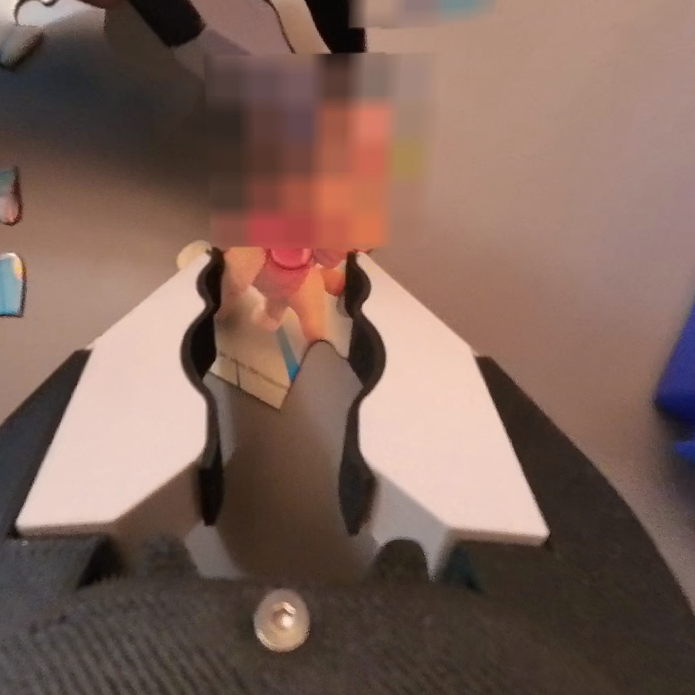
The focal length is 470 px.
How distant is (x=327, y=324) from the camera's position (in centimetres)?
15.4

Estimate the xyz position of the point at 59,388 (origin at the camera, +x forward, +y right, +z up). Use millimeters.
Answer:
(78, -52, -7)

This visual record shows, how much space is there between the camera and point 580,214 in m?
0.166

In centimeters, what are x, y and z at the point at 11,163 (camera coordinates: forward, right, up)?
(15.1, -12.5, 6.9)

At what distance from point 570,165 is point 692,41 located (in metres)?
0.071

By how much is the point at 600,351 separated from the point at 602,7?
13.3 centimetres

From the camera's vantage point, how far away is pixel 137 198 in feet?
0.503

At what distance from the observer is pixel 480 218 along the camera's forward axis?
6.43 inches

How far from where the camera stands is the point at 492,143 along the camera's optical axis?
0.550ft

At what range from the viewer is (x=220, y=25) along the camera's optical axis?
0.334ft

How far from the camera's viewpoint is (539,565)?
6.6cm

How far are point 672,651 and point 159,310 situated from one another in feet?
0.311

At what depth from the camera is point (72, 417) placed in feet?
0.244

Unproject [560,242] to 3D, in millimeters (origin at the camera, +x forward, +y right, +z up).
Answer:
(164, 69, 37)

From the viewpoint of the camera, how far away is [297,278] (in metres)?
0.154
